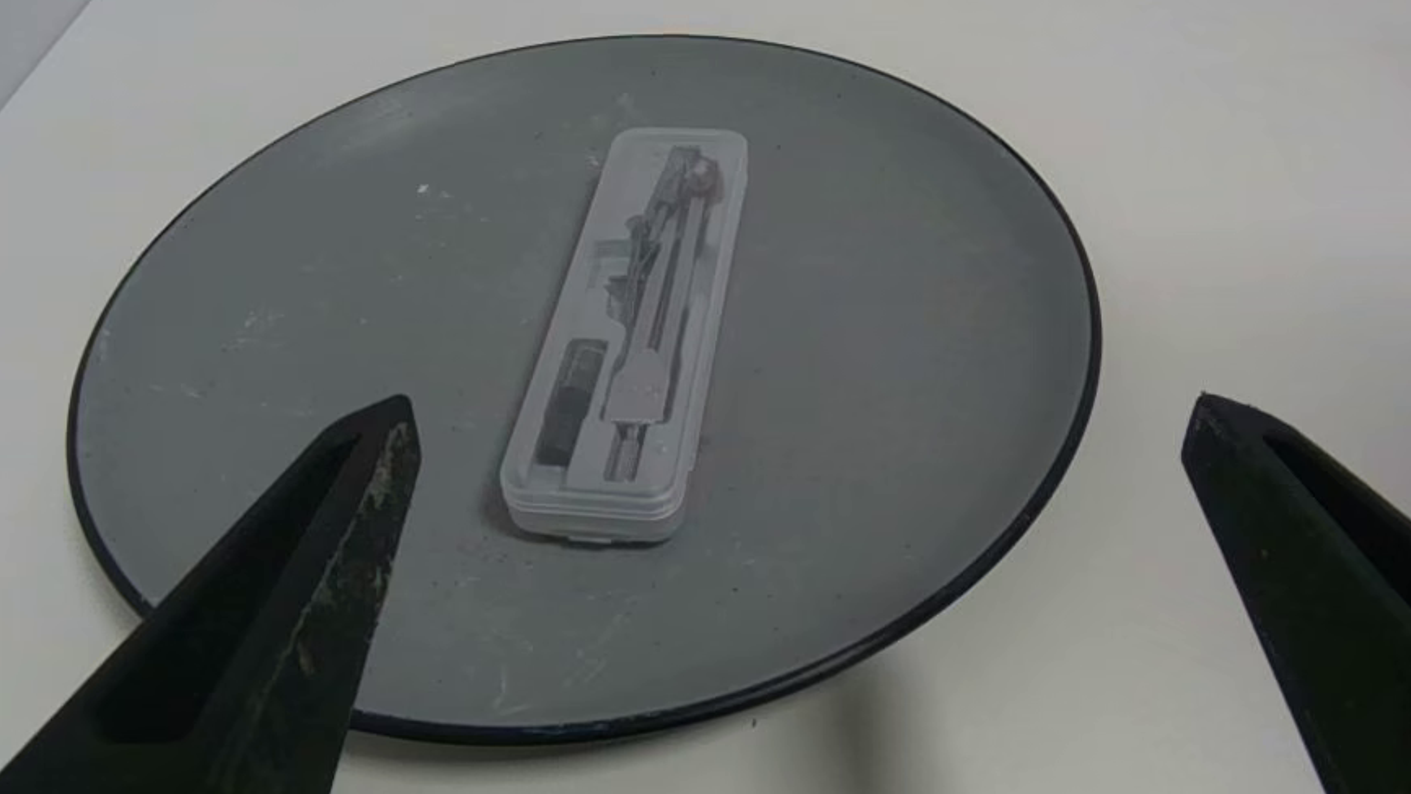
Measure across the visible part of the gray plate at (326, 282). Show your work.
Physical span ≈ 21.4 cm
Edge pixels: (74, 495), (1094, 286)
Span in the image = √((1094 − 74)² + (495 − 286)²) = 1041 px
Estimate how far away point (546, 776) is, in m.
0.186
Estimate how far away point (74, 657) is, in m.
0.209
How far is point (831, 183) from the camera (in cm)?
27.6
